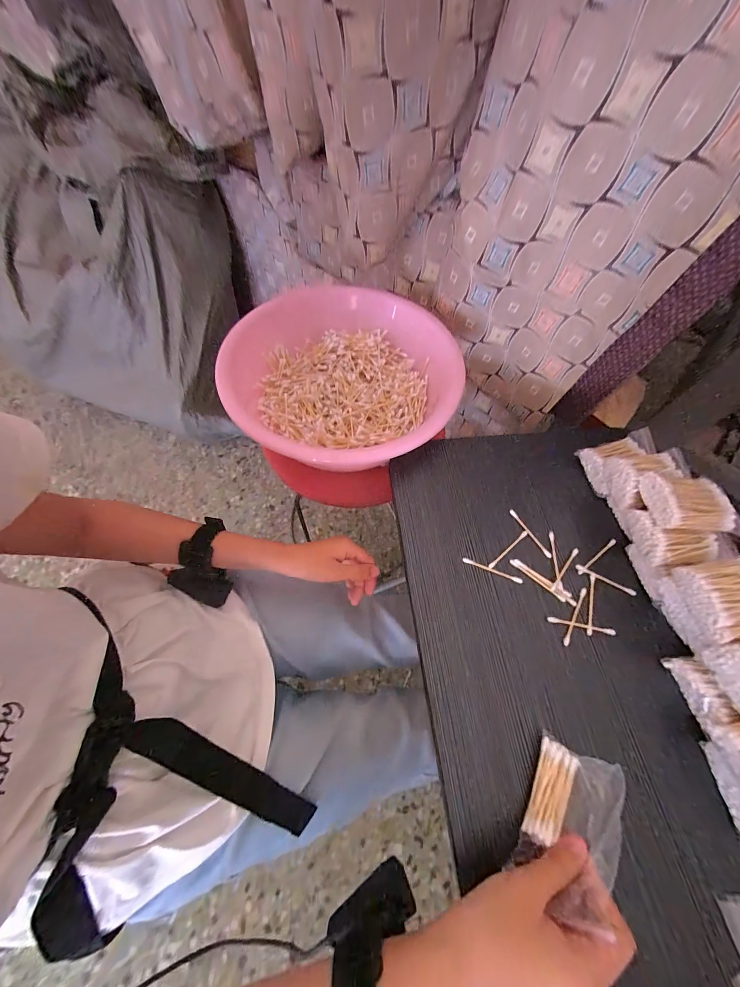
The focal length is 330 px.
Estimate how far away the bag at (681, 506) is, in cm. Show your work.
Edge pixels: (641, 498), (734, 510)
True size ≈ 10.3 cm
Apparent size = √((734 - 641)² + (510 - 498)²) = 94 px
Depth = focal length · true size / apparent size = 330 · 10.3 / 94 = 36.2 cm
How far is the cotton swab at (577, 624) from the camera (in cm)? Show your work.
Edge pixels: (546, 618), (616, 634)
True size ≈ 7.7 cm
Apparent size = √((616 - 546)² + (634 - 618)²) = 72 px
Depth = focal length · true size / apparent size = 330 · 7.7 / 72 = 35.3 cm
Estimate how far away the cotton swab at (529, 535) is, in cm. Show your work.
Edge pixels: (509, 510), (551, 558)
True size ≈ 7.8 cm
Apparent size = √((551 - 509)² + (558 - 510)²) = 64 px
Depth = focal length · true size / apparent size = 330 · 7.8 / 64 = 40.2 cm
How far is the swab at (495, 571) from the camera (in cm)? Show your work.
Edge pixels: (462, 559), (522, 581)
True size ≈ 7.4 cm
Apparent size = √((522 - 462)² + (581 - 559)²) = 64 px
Depth = focal length · true size / apparent size = 330 · 7.4 / 64 = 38.2 cm
